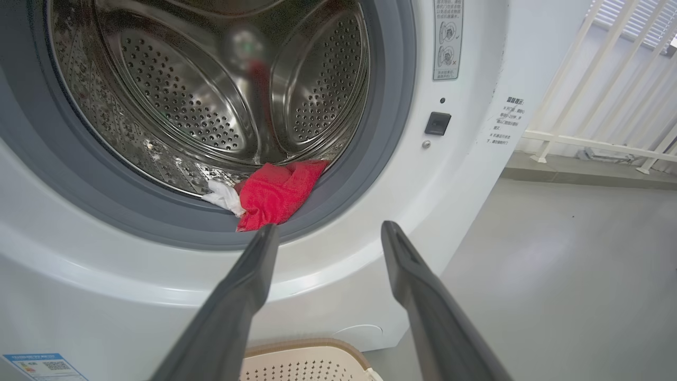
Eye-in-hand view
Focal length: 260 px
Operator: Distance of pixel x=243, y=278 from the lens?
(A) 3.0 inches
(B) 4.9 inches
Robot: (A) 3.0 inches
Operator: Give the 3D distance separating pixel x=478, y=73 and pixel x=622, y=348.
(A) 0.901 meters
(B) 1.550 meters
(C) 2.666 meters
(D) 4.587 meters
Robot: (A) 0.901 meters
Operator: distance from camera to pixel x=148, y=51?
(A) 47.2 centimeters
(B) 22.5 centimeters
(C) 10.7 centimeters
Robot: (A) 47.2 centimeters
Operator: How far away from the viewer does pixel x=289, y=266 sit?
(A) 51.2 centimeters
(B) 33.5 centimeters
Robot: (B) 33.5 centimeters
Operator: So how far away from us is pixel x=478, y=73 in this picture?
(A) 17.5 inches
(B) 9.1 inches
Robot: (B) 9.1 inches
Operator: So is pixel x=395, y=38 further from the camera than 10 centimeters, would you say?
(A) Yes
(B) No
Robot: (A) Yes
